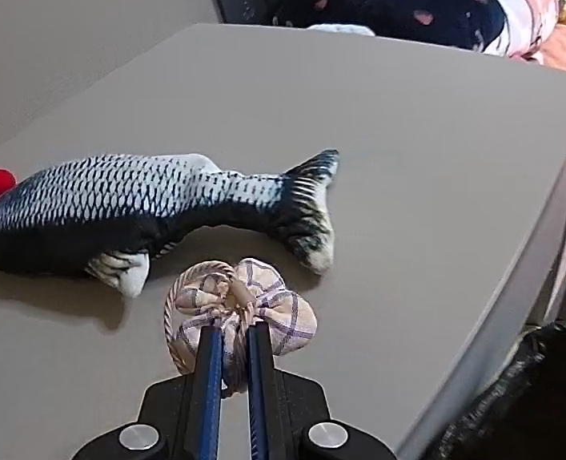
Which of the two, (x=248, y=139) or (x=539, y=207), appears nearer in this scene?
(x=539, y=207)

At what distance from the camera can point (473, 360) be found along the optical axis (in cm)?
22.4

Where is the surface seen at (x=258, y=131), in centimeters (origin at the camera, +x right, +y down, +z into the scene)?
(-1.8, -7.4, 36.6)

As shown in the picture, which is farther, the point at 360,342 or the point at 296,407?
the point at 360,342

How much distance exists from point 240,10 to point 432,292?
0.561 meters

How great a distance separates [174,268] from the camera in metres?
0.276

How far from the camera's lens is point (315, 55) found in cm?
44.9

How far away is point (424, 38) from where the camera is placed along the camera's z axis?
0.505 metres

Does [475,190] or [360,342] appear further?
[475,190]

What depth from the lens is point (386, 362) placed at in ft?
0.674

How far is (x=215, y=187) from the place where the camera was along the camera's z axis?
0.260 m

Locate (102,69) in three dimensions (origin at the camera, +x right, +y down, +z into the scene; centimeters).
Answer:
(-21.5, -19.5, 54.5)

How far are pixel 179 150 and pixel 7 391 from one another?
8.63 inches

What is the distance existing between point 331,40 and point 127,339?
357mm

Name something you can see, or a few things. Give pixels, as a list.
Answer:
- checked bow hair tie [283,312]

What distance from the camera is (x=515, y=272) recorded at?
9.33 inches

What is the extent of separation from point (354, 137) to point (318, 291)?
0.134 meters

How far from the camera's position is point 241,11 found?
65.6 cm
